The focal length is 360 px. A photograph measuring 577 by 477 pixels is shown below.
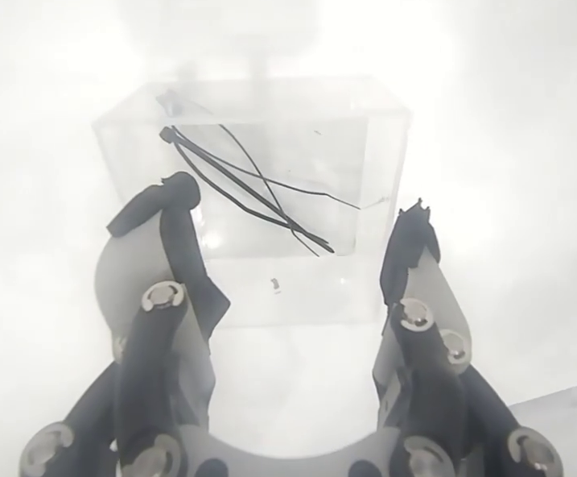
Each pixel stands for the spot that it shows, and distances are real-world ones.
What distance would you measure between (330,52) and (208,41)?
4.6 cm

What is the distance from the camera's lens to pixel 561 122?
150 millimetres

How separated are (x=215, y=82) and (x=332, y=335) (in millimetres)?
163

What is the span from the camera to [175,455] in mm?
62

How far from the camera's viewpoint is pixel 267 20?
126 millimetres

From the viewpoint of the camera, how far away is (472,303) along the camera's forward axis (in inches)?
8.47

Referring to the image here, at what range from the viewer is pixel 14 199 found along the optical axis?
6.60 inches

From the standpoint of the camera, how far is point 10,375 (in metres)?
0.24

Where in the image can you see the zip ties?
(249, 189)

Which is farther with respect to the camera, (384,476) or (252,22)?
(252,22)

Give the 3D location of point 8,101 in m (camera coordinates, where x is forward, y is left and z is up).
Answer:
(0.141, 0.111, 0.055)

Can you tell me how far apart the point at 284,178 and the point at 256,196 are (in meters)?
0.02

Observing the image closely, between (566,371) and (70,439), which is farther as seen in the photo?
(566,371)

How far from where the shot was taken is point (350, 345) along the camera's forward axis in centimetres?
23.5

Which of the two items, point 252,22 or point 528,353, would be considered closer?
point 252,22

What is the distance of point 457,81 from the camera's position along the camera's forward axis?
0.458ft

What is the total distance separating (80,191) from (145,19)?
0.08m

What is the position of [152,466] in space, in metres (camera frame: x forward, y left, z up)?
(0.060, 0.022, -0.037)

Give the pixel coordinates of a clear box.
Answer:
(385, 156)
